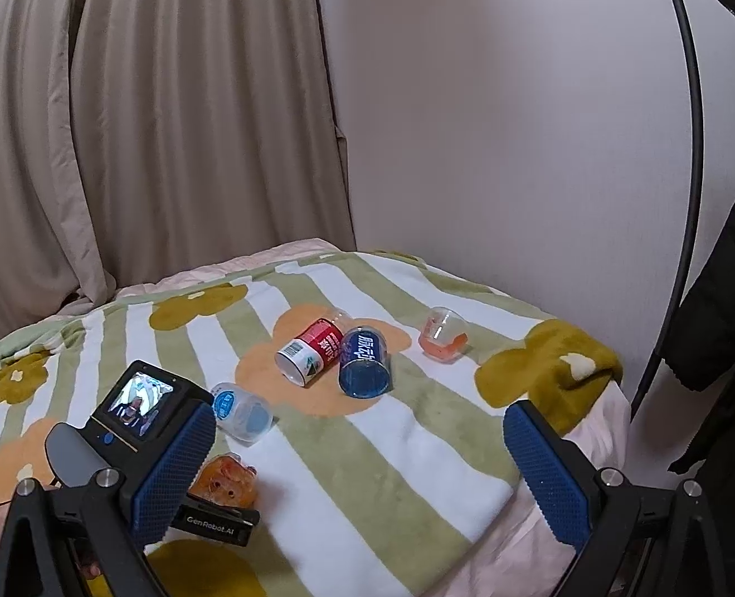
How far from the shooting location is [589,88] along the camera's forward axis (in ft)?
1.462

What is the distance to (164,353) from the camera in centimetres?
55.8

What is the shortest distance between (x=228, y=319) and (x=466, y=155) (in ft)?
2.163

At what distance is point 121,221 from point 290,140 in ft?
2.229

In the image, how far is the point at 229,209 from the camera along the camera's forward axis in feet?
3.742

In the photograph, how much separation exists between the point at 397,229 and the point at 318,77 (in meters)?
0.681

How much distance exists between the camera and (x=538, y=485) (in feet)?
0.275

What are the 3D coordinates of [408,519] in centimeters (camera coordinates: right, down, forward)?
(4.0, 20.5, 26.9)

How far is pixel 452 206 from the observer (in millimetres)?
863

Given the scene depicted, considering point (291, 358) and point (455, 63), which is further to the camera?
point (455, 63)

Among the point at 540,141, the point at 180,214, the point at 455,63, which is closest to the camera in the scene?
the point at 540,141

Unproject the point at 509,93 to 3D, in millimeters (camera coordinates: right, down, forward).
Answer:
(308, -442, 596)

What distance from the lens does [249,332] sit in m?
0.594

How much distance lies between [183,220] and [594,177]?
1.211 m

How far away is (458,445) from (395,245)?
2.814 ft

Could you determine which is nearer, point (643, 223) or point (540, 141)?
point (643, 223)

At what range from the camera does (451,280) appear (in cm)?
71.0

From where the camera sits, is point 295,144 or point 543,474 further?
point 295,144

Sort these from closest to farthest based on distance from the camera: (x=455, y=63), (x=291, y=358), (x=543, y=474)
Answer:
(x=543, y=474) < (x=291, y=358) < (x=455, y=63)

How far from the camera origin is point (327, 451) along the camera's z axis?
0.346m

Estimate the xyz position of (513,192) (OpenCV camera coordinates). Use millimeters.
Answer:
(325, -235, 688)

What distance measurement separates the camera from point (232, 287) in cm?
76.5

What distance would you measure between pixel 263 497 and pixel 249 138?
1166mm
